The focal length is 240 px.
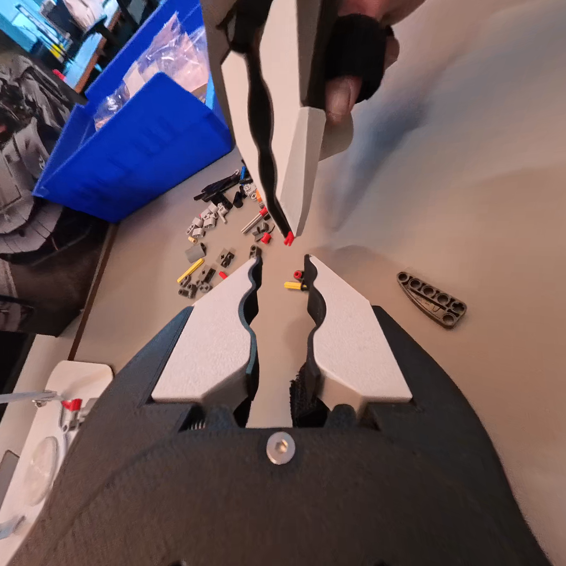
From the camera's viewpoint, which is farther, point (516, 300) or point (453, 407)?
point (516, 300)

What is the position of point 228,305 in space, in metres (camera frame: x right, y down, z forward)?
(-0.022, 0.009, 0.094)

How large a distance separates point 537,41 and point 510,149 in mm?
86

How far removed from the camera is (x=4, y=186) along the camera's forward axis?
12.41 inches

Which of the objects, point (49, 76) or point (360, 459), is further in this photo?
point (49, 76)

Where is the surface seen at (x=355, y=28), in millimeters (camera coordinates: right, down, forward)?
(31, -109, 102)

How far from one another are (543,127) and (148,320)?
364 millimetres

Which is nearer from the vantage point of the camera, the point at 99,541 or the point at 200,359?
the point at 99,541

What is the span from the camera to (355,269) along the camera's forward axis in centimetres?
16.9

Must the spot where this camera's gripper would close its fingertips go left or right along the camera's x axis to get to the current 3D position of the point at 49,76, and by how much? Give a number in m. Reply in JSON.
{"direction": "left", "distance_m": 0.387}

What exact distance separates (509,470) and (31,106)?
2.123ft

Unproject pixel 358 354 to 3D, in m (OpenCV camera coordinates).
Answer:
(0.023, 0.022, 0.074)

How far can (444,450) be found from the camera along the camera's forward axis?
0.052m

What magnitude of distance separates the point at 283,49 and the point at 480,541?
159 mm

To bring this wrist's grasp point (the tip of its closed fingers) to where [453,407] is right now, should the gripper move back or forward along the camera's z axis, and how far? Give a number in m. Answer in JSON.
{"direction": "back", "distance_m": 0.091}

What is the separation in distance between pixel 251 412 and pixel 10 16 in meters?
5.658

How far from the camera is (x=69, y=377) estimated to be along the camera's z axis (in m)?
0.312

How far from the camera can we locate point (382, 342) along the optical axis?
0.078m

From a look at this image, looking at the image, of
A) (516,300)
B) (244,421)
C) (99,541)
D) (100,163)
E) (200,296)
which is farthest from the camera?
(100,163)

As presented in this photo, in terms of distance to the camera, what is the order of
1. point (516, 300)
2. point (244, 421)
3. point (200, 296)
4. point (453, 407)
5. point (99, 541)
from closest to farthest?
1. point (99, 541)
2. point (453, 407)
3. point (516, 300)
4. point (244, 421)
5. point (200, 296)

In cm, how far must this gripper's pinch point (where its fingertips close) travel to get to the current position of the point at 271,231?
8.0

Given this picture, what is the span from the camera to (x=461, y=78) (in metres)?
0.178

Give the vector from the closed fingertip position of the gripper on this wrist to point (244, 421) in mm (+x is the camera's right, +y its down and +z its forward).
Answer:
(-28, 116, 21)

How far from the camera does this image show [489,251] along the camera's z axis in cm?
13.4

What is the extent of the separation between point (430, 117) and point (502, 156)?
63 millimetres

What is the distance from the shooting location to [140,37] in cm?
34.2

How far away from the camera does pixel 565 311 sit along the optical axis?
0.366ft
